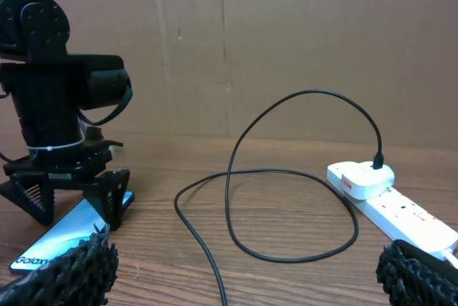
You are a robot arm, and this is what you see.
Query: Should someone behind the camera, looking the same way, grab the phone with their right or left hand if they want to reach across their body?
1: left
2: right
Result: 2
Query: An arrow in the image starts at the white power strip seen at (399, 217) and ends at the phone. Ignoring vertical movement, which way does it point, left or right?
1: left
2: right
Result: 1
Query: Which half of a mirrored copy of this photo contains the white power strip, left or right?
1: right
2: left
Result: 2
